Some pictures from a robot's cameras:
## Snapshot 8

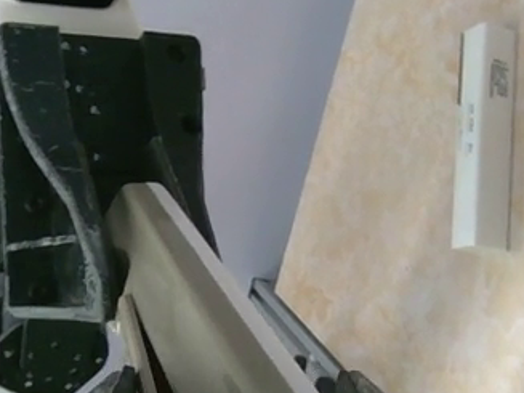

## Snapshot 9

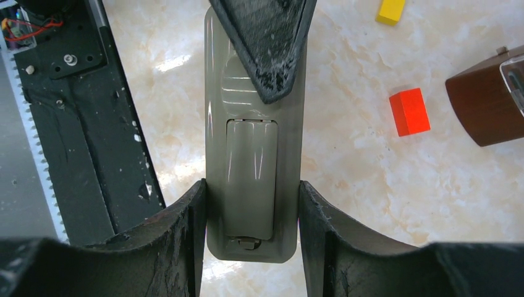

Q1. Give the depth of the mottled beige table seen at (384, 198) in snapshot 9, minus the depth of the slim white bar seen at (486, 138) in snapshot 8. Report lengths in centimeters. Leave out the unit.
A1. -13.0

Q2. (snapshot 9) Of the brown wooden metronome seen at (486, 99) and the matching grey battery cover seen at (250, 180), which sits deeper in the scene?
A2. brown wooden metronome

